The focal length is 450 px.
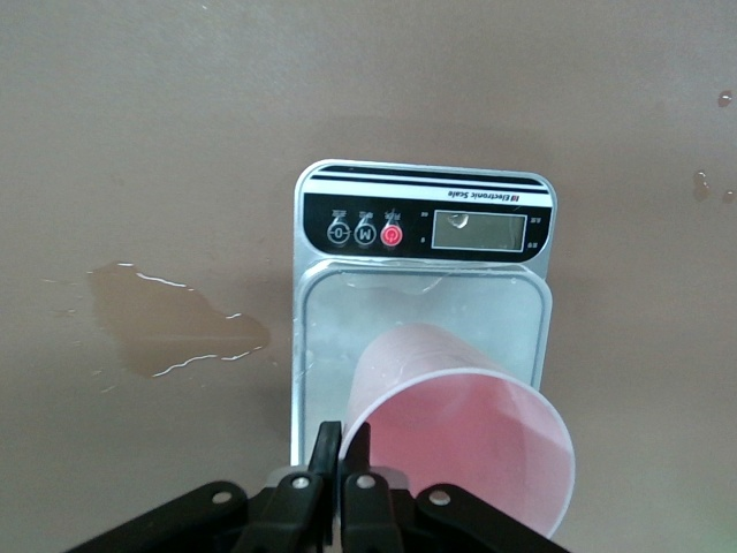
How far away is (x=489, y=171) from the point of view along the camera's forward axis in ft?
0.805

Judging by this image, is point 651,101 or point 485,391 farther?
point 651,101

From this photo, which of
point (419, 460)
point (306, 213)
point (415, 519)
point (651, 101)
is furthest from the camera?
point (651, 101)

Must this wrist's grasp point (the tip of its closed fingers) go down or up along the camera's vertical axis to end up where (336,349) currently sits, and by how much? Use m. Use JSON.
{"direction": "up", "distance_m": 0.025}

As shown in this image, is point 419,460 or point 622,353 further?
point 622,353

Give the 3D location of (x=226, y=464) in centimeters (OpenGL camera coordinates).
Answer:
(-9.6, -12.1, -29.4)

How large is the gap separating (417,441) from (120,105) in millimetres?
228

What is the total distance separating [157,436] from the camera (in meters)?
0.283

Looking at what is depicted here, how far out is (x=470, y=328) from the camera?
0.814 ft

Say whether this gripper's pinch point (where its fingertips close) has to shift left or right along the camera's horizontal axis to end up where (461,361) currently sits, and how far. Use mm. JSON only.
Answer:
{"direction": "right", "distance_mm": 41}

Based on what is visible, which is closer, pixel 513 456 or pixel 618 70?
pixel 513 456

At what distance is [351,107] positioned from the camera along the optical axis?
0.245m

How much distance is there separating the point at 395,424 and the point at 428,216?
111 mm

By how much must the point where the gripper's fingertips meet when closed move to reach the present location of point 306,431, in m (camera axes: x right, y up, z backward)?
(-0.027, -0.024, -0.092)

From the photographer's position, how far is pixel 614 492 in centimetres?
34.0

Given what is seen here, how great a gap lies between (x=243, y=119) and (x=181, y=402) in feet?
0.575

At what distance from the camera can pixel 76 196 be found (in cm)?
24.0

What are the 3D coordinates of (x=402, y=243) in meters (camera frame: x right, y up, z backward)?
(0.017, 0.021, -0.247)

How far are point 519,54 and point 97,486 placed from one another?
0.370 metres

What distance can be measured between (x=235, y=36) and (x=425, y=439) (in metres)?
0.225

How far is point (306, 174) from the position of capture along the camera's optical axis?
23.3 centimetres

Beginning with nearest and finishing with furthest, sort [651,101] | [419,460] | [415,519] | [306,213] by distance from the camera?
1. [415,519]
2. [419,460]
3. [306,213]
4. [651,101]

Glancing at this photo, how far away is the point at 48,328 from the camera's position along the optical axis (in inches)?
10.11

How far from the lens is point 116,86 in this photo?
0.751 ft

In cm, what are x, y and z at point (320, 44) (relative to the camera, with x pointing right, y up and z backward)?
(-2.7, 12.6, -23.5)

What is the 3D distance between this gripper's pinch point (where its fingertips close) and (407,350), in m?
0.046

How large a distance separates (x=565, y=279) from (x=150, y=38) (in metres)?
0.275
